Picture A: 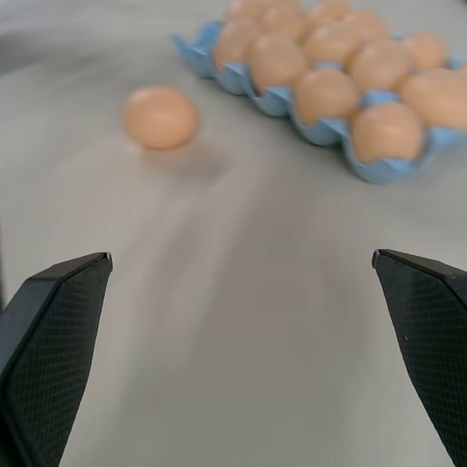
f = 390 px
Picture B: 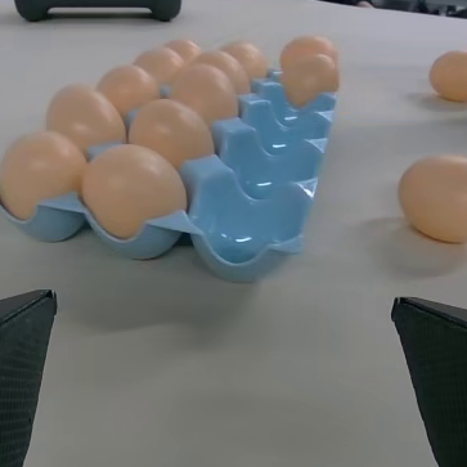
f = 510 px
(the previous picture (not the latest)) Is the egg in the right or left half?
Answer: Right.
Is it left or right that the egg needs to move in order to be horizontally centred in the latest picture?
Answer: Right.
